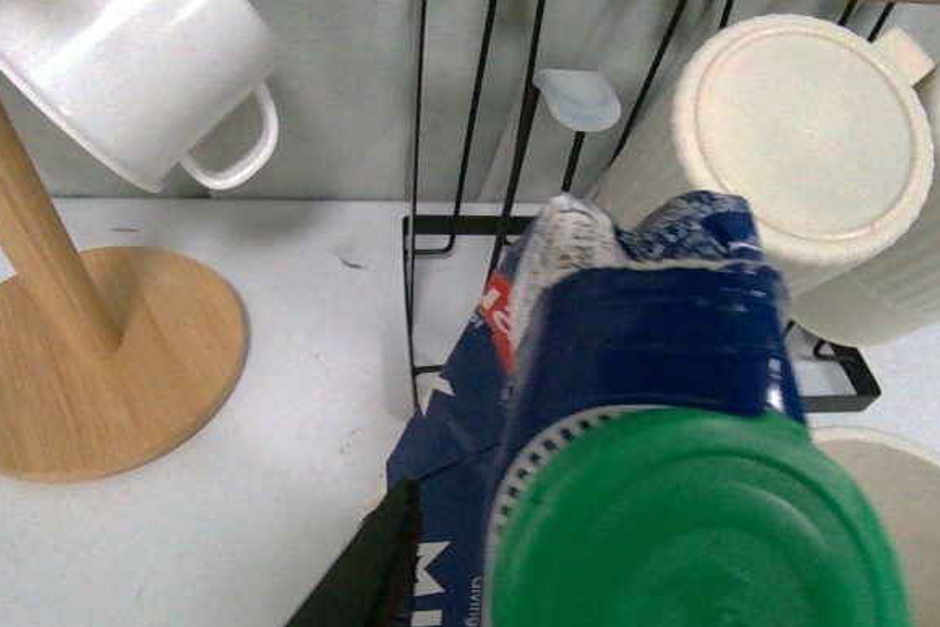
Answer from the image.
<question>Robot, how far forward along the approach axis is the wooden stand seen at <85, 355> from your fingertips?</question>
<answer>151 mm.</answer>
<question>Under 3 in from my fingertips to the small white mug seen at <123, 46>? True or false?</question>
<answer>False.</answer>
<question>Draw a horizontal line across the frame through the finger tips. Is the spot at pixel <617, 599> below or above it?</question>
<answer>Below.</answer>
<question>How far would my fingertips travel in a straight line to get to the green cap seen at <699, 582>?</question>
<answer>49 mm.</answer>
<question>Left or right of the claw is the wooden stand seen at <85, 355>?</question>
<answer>Left.</answer>
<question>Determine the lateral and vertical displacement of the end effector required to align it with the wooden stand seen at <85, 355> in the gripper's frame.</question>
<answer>161 mm left, 66 mm down.</answer>
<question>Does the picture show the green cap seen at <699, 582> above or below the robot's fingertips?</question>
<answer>Below.</answer>
